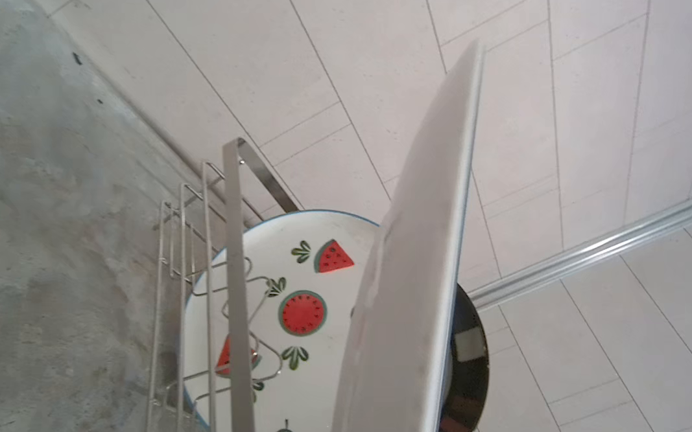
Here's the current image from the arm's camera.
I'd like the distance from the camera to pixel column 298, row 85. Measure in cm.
52.4 cm
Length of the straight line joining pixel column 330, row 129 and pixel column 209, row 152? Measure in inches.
6.3 in
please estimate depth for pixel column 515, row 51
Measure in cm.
55.7 cm
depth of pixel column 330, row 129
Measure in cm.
57.9 cm
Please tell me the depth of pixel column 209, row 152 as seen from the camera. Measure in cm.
55.8 cm
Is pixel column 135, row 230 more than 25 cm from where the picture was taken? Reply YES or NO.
YES
